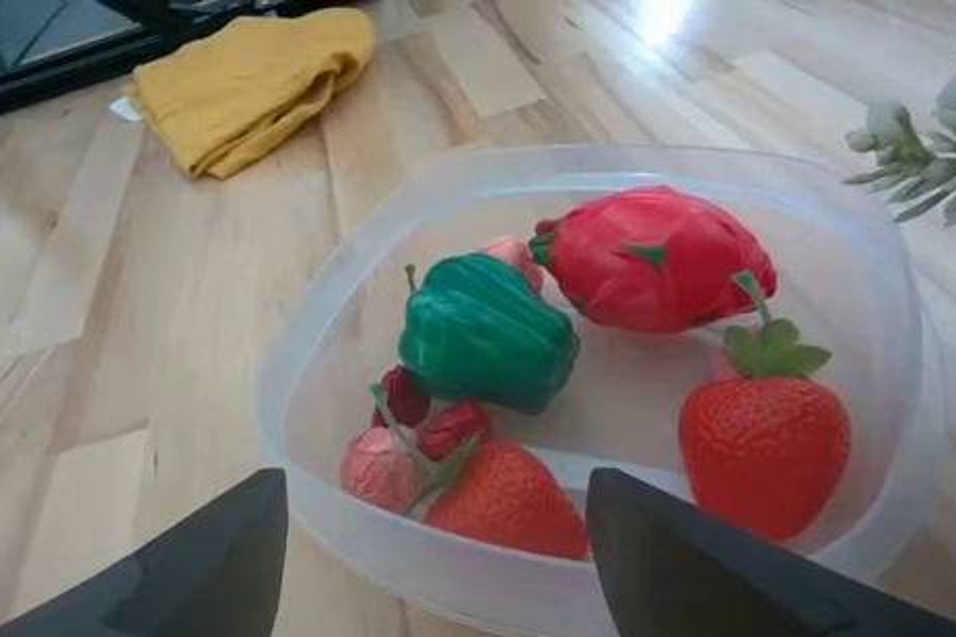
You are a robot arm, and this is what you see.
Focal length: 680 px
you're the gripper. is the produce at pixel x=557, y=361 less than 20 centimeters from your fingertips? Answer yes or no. Yes.
